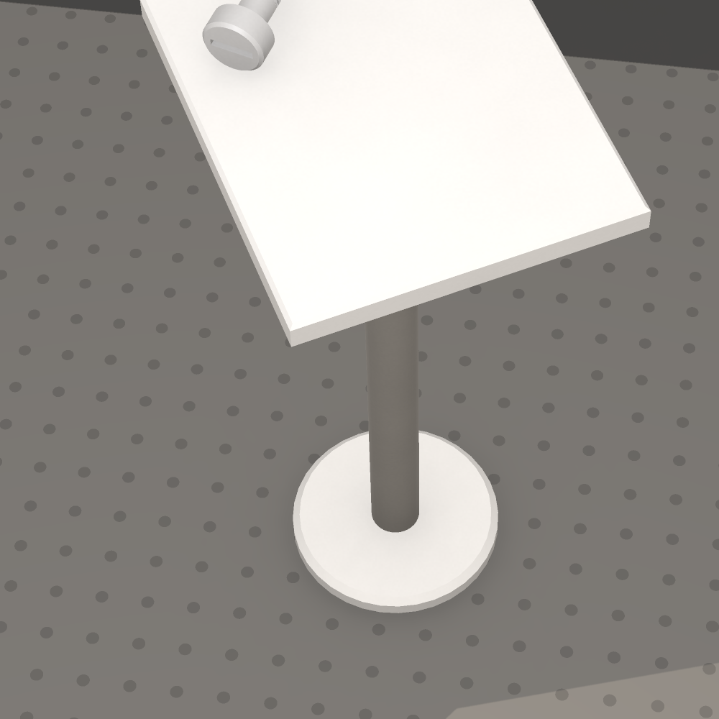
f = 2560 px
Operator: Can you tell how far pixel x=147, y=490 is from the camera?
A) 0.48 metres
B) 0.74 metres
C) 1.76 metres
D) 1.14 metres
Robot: B
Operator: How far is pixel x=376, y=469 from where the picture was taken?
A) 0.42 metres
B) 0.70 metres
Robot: B
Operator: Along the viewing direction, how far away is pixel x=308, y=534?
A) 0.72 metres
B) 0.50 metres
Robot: A
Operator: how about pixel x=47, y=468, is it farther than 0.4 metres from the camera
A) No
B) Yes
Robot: B
